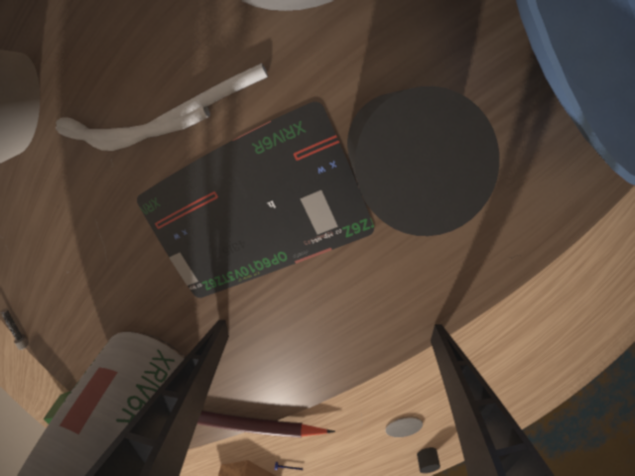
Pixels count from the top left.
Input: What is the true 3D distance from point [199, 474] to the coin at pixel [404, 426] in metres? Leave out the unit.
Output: 0.215
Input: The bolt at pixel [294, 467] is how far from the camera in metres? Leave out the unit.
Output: 0.202
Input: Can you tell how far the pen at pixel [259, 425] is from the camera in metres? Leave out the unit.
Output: 0.166
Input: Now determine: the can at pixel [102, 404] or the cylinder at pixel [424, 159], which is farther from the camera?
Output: can
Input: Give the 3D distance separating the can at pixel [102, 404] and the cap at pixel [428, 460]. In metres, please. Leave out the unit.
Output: 0.213
